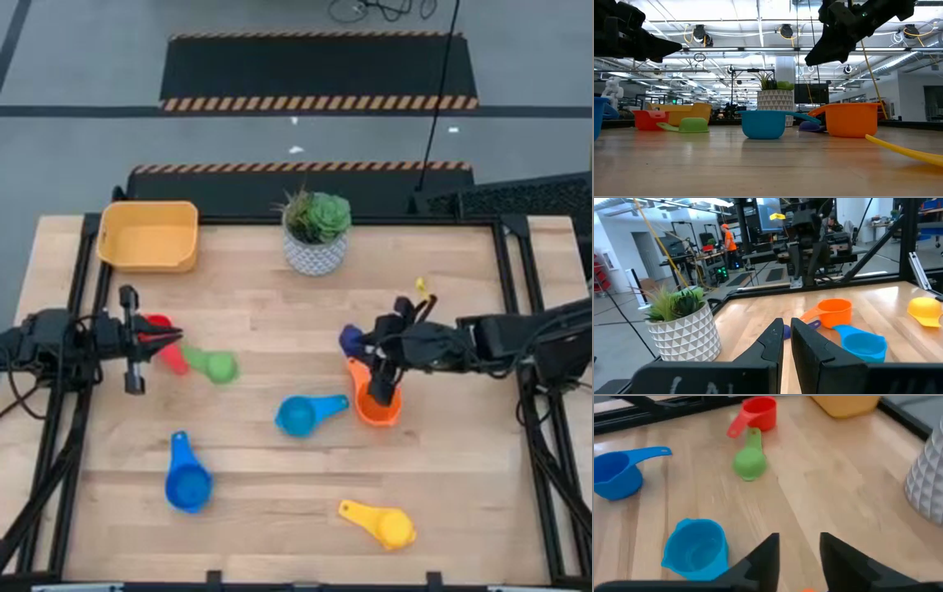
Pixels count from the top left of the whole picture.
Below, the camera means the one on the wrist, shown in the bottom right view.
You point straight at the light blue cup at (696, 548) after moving 0.124 m left and 0.090 m down.
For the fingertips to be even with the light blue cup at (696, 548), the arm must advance 0.135 m.
